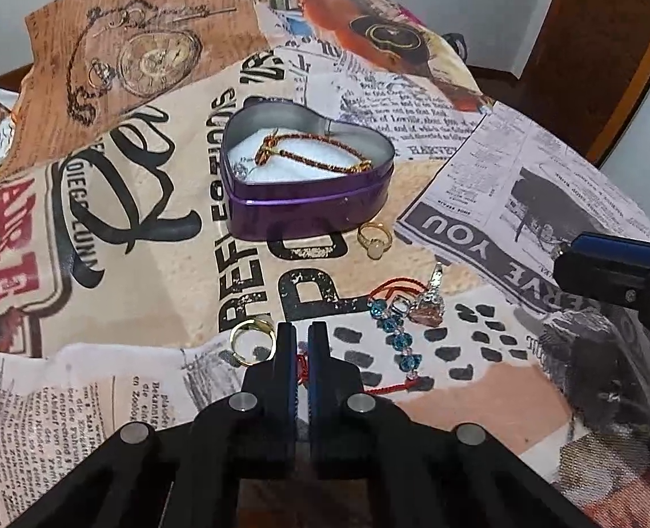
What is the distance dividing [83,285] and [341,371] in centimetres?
15.5

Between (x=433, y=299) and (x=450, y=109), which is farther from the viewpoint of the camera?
(x=450, y=109)

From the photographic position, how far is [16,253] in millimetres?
147

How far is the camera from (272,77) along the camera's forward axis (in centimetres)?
27.8

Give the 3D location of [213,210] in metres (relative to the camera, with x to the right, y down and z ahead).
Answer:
(-0.064, -0.030, 0.195)

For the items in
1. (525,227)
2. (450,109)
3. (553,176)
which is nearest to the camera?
(525,227)

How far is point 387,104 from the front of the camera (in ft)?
0.90

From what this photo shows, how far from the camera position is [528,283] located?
0.17 m

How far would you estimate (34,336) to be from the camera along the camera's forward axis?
5.06 inches

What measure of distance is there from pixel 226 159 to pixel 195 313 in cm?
7.6

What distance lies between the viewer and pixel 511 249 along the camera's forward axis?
7.51 inches

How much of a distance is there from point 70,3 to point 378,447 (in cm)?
65.8

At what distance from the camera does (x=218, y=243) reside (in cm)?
17.7

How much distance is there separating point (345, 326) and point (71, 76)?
1.662ft

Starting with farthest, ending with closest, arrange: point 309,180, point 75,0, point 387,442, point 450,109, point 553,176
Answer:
point 75,0 → point 450,109 → point 553,176 → point 309,180 → point 387,442

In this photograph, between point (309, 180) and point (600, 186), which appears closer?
point (309, 180)

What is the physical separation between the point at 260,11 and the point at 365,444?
1.902 feet

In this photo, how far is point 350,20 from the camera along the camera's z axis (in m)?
0.55

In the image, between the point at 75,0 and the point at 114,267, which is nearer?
the point at 114,267

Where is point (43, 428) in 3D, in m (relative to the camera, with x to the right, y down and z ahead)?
(-0.112, 0.070, 0.096)

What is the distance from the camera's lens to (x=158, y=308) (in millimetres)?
153

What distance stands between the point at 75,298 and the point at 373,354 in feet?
0.51

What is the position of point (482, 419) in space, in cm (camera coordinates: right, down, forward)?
(6.1, 6.0, 11.6)
